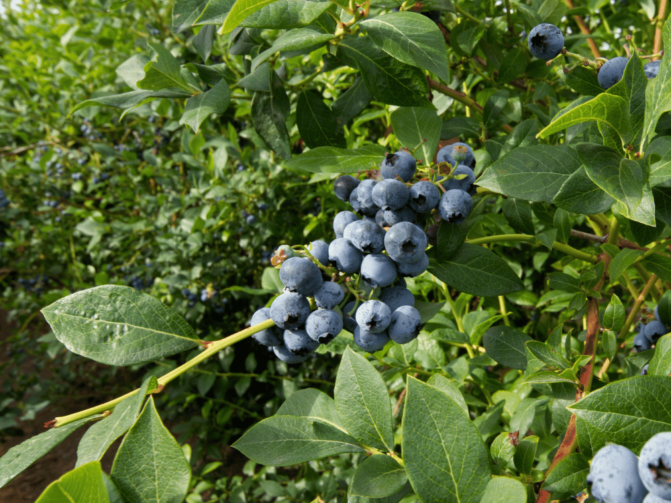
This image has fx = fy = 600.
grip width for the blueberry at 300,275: 1.6 centimetres
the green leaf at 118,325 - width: 3.0 centimetres
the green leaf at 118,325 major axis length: 5.9 centimetres
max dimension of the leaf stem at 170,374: 8.8 centimetres
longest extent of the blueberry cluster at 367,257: 10.9 centimetres
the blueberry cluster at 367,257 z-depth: 22.7 centimetres
